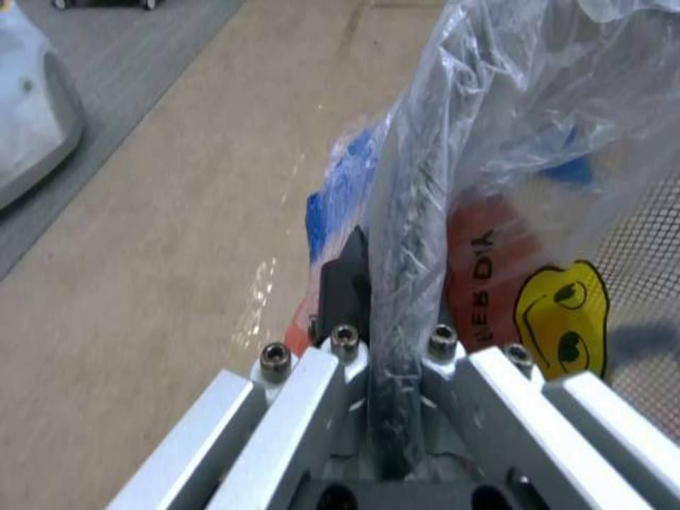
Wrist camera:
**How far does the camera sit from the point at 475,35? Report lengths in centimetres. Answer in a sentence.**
The point at 475,35 is at a depth of 10.5 cm.

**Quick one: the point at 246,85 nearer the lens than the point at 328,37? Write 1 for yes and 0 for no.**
1

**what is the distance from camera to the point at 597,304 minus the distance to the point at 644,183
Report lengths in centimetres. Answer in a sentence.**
The extra depth of the point at 597,304 over the point at 644,183 is 3.3 cm.

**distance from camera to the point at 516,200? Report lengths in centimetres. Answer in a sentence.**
The point at 516,200 lies at roughly 17.5 cm from the camera.

